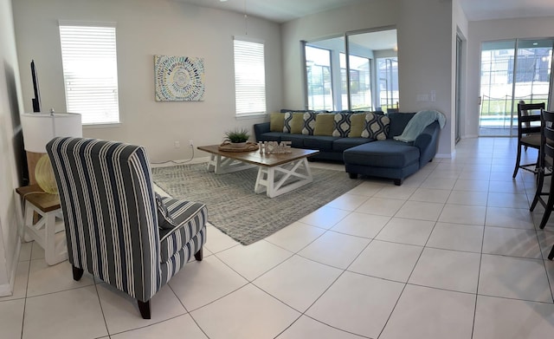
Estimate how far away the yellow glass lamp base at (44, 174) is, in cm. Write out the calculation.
Edge pixels: (43, 154), (52, 194)
True size ~ 30.9 cm
Apparent size = sqrt((52 - 43)**2 + (194 - 154)**2) = 41 px
Focal length ~ 350 px
Depth = focal length * true size / apparent size = 350 * 30.9 / 41 = 263.8 cm
